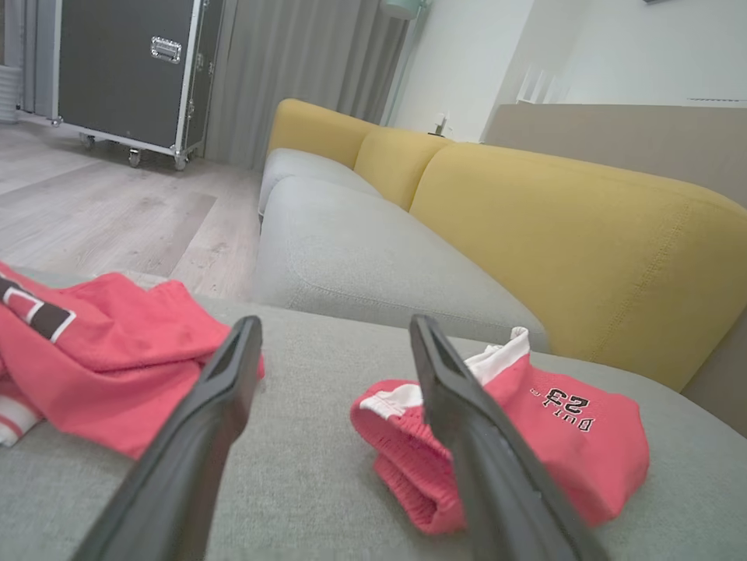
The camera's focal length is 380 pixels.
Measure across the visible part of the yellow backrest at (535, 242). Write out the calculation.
Real span ≈ 109.2 cm
Opposite edges: (412, 205), (744, 305)
Span in the image = √((744 − 412)² + (305 − 205)²) = 347 px
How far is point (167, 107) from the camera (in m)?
2.215
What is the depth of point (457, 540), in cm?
21.2
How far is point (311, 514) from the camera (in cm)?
20.3
